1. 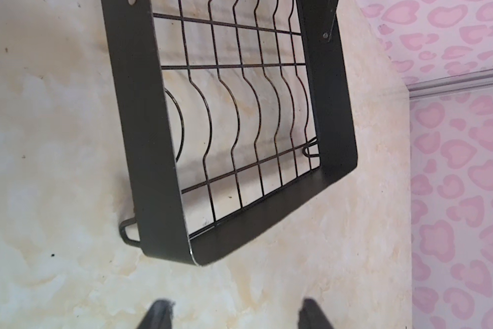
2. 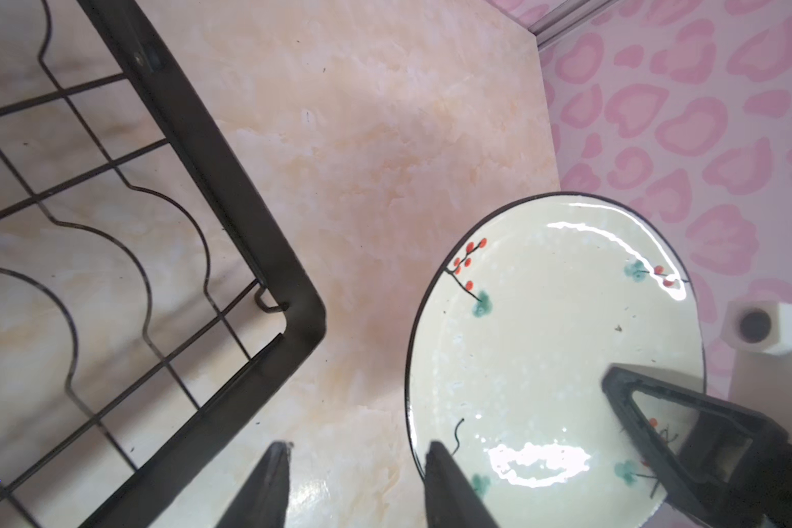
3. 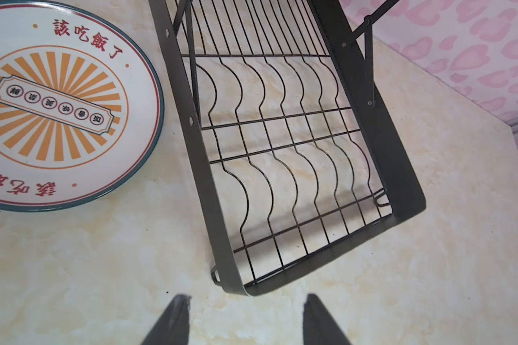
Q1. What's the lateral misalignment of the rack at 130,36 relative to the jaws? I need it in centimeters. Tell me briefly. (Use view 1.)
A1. Looks like 6.3 cm to the left.

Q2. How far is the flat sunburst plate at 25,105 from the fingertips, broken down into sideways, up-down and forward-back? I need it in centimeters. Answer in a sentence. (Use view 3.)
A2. Move 20.5 cm to the left, 1.9 cm up and 17.8 cm forward.

